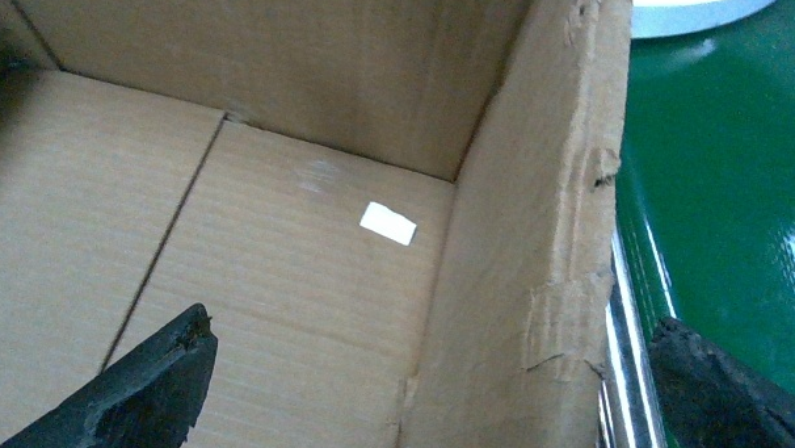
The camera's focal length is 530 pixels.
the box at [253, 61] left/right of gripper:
Left
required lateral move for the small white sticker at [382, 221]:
Left
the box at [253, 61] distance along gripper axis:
7.6 inches
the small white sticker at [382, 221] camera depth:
11.9 inches
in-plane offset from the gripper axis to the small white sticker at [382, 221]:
Left: 0.5 inches; down: 3.5 inches
